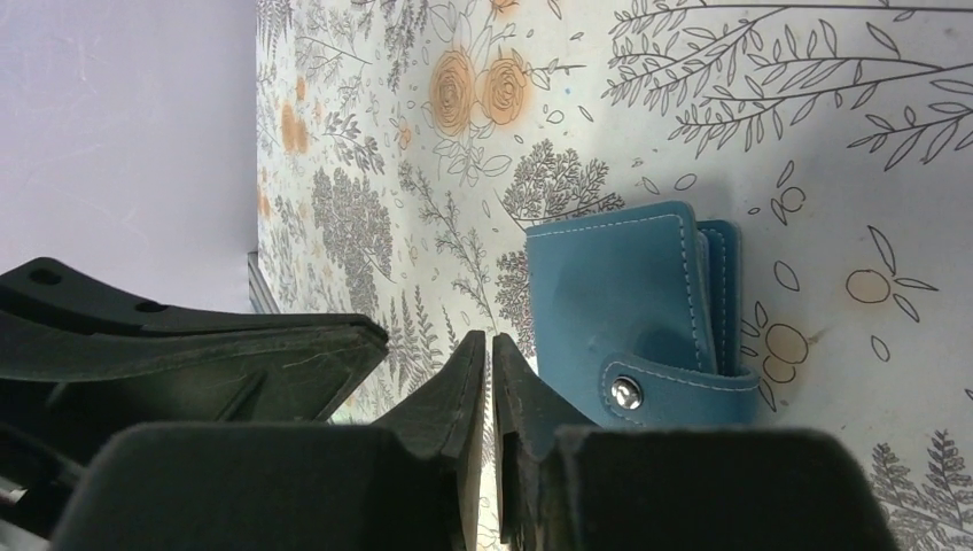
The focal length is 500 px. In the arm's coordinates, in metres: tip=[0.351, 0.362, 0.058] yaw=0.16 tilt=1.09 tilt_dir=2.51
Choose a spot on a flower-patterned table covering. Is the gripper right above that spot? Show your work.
Flower-patterned table covering: at (467, 119)
Where the gripper would land: (563, 324)
Error right in the image ≈ -0.083 m
Error up in the image ≈ 0.075 m
Image right, in the arm's axes = (cos(yaw), sin(yaw)) = (cos(0.16), sin(0.16)) = (0.987, 0.159)
Image up, in the arm's axes = (-sin(yaw), cos(yaw)) = (-0.159, 0.987)
Move = error right × image right + error up × image up = -0.083 × (0.987, 0.159) + 0.075 × (-0.159, 0.987) = (-0.094, 0.061) m
New position = tip + move = (0.351, 0.362) + (-0.094, 0.061) = (0.257, 0.423) m
Length of the move = √((-0.094)² + 0.061²) = 0.112 m
Lined up (within 0.02 m)? 0.112 ≥ 0.02, so no
